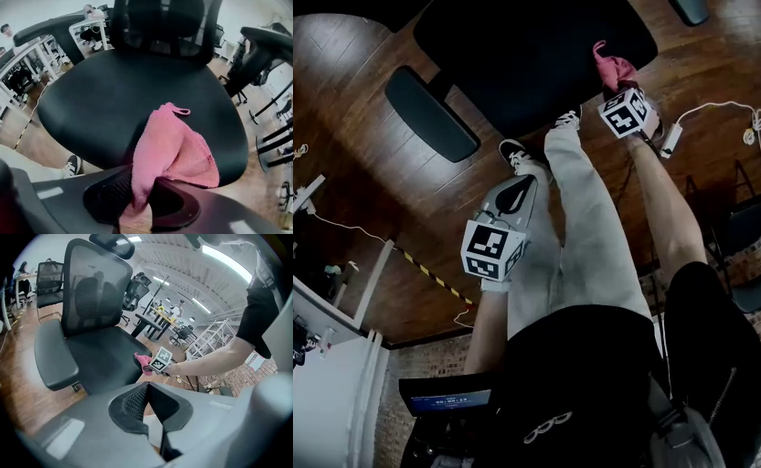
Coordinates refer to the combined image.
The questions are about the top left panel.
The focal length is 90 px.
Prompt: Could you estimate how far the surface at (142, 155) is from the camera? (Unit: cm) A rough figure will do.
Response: about 9 cm

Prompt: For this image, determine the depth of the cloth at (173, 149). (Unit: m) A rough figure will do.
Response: about 0.09 m

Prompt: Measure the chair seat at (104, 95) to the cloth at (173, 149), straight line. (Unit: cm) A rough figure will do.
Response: about 15 cm

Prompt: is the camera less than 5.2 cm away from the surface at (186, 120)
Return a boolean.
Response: false

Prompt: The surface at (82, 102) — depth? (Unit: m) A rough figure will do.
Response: about 0.14 m

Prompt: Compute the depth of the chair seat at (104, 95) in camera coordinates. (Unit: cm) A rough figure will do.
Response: about 15 cm

